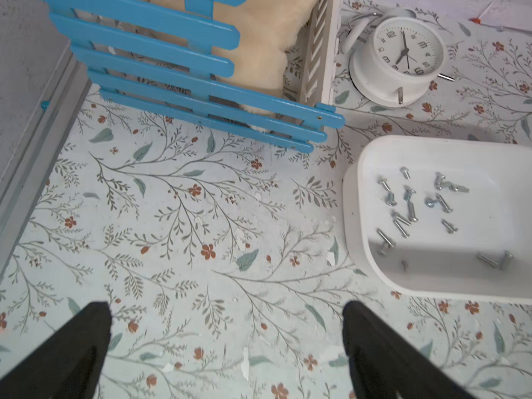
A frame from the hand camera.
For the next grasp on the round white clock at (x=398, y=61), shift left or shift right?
right
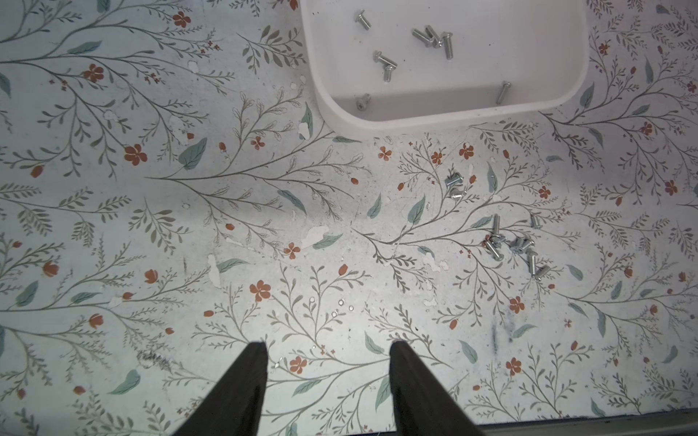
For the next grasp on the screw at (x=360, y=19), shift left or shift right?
right
